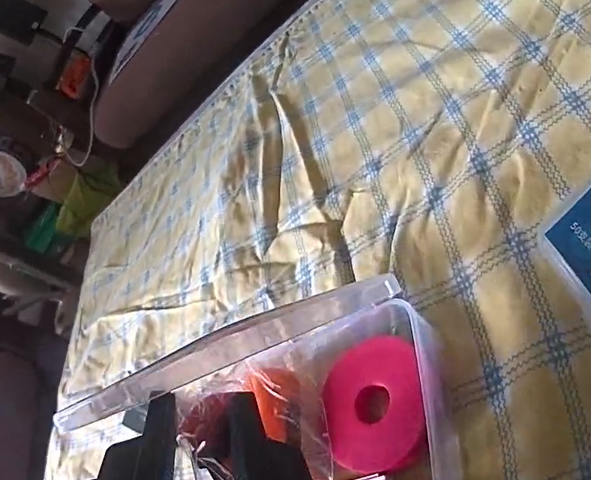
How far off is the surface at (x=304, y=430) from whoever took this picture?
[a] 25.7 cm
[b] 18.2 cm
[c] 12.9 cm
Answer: b
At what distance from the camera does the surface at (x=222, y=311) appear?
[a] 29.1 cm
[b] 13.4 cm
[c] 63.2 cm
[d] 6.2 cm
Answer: a
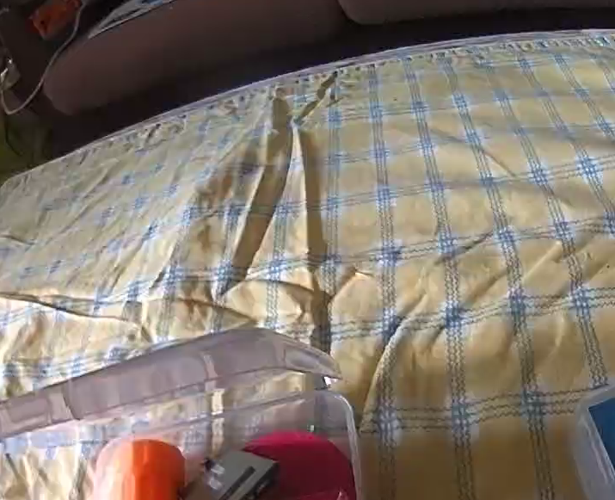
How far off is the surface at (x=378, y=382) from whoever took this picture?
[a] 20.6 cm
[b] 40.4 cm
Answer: a
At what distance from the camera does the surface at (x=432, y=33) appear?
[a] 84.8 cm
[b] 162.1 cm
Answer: a
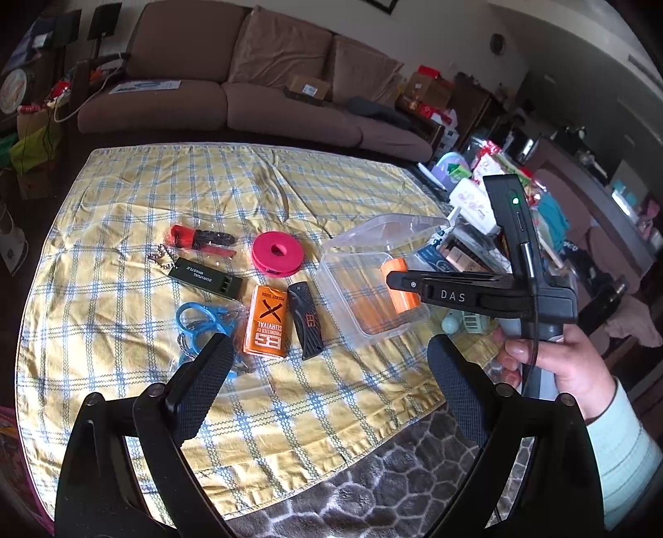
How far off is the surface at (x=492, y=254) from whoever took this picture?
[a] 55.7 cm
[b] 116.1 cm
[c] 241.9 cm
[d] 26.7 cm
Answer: a
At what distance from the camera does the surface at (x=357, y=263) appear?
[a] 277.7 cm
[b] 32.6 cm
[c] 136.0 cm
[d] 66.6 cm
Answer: b
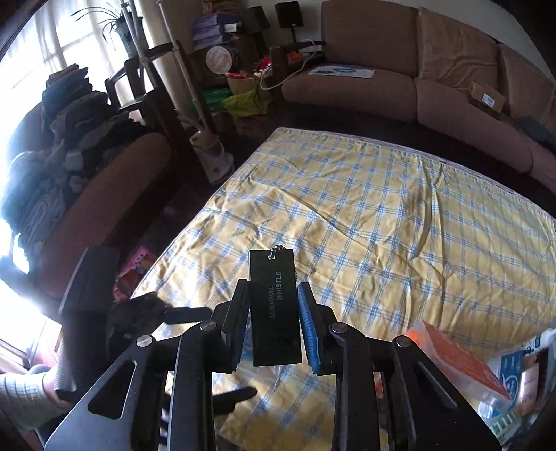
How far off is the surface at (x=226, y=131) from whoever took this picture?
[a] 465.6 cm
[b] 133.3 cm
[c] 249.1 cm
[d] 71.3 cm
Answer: b
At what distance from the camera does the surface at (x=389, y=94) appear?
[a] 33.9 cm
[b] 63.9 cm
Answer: b
